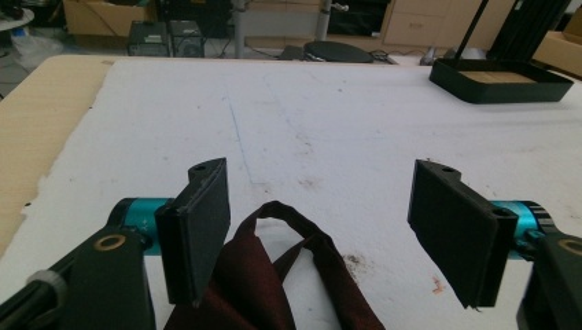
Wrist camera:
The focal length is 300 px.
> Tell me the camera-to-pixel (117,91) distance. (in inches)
12.2 inches.
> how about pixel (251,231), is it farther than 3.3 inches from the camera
Yes.
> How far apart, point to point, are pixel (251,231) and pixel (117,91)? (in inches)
9.5 inches.
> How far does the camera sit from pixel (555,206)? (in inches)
9.7 inches.
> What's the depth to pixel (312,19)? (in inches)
75.0 inches.
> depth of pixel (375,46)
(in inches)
109.8 inches.
